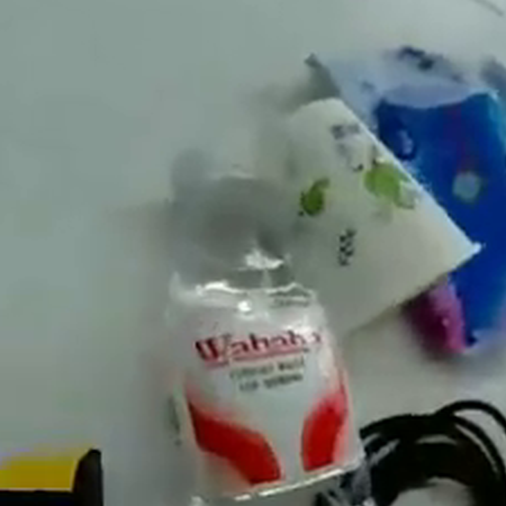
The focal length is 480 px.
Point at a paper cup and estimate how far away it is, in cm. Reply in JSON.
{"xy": [369, 241], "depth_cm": 15.9}
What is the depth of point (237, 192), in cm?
16.4
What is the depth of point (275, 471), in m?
0.115
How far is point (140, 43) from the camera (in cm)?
21.0
